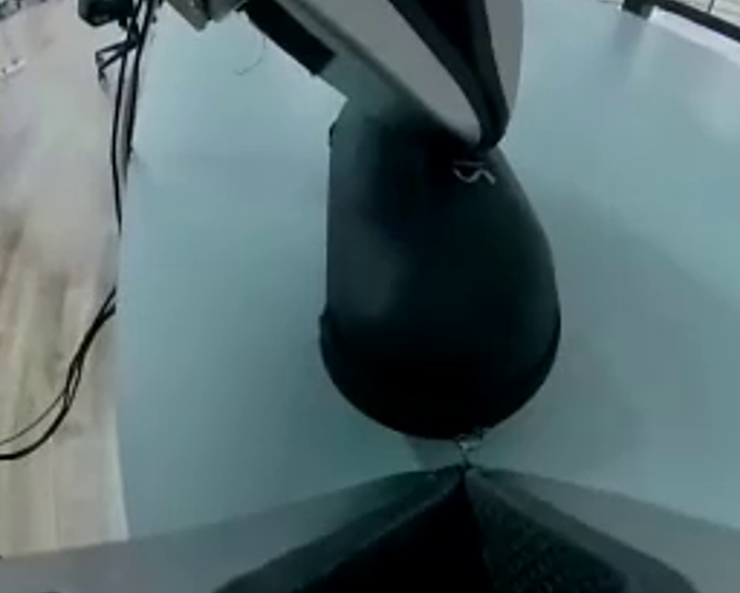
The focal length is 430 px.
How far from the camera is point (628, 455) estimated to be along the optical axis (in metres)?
0.120

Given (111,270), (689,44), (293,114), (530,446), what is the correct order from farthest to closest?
1. (111,270)
2. (689,44)
3. (293,114)
4. (530,446)

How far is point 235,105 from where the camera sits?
296 mm

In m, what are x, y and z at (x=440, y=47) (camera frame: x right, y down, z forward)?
(0.017, -0.066, 0.104)

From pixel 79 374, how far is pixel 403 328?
1.213 meters

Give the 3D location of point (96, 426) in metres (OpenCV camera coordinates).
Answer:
(-0.632, 0.299, 0.957)

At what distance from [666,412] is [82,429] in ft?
3.790

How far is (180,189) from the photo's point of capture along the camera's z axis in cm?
22.9

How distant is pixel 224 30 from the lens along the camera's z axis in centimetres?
43.5

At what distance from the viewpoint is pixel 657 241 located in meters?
0.188

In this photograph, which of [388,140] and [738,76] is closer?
[388,140]

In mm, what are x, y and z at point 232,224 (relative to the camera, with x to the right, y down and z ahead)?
(-65, -33, 207)

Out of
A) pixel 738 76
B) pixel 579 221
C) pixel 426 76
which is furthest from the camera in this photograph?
pixel 738 76

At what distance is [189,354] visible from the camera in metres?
0.158

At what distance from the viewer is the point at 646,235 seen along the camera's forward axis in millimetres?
191

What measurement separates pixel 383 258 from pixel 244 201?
0.434 feet

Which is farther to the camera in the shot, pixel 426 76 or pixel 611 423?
pixel 611 423

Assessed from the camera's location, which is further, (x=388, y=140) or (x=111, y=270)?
(x=111, y=270)

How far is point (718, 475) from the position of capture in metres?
0.110

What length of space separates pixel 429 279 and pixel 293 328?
0.241 ft

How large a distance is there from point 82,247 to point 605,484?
159.7 cm

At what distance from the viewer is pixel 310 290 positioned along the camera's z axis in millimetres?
175

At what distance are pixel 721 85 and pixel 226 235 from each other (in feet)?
1.828
